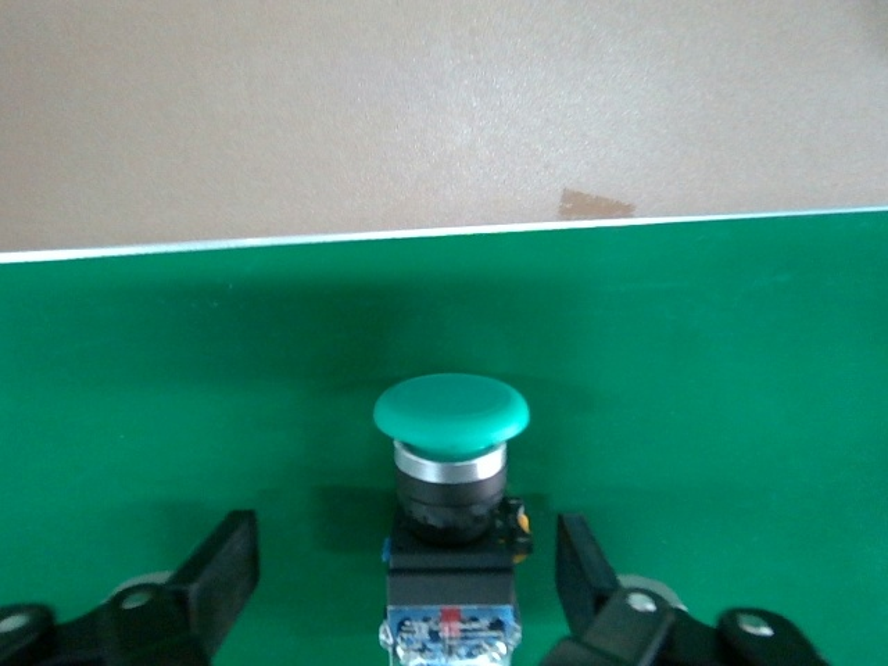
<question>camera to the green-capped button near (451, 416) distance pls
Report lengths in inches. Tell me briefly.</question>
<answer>5 inches.</answer>
